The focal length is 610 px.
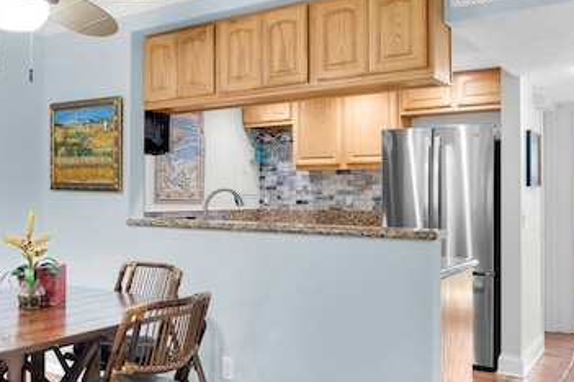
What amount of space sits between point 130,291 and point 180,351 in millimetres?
976

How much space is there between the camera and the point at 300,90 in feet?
10.4

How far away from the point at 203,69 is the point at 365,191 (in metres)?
2.26

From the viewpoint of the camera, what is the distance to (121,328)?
1.96 meters

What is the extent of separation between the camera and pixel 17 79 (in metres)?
3.85

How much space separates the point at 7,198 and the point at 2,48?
968mm

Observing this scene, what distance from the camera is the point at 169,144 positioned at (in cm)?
405

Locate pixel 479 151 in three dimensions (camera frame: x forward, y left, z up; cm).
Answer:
(430, -127, 27)

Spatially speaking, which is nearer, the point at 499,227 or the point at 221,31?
the point at 221,31

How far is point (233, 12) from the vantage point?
130 inches

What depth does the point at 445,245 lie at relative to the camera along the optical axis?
445cm

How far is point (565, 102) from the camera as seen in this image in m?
5.58

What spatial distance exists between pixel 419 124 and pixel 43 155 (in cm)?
296

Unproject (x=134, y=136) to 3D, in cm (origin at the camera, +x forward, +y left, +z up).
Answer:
(367, 94, 34)

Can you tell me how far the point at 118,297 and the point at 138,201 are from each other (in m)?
0.98

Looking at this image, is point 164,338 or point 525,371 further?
point 525,371

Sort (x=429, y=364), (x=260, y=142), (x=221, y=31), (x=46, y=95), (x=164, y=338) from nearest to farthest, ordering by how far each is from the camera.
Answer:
(x=164, y=338) < (x=429, y=364) < (x=221, y=31) < (x=46, y=95) < (x=260, y=142)

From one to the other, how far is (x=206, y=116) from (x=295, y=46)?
1.95 meters

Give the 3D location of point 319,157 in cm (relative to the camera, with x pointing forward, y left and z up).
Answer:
(515, -26, 28)

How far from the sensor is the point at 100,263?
3.72 meters

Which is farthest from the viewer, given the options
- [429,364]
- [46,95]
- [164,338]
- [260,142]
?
[260,142]

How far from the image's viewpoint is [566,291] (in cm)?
572

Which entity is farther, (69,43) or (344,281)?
(69,43)
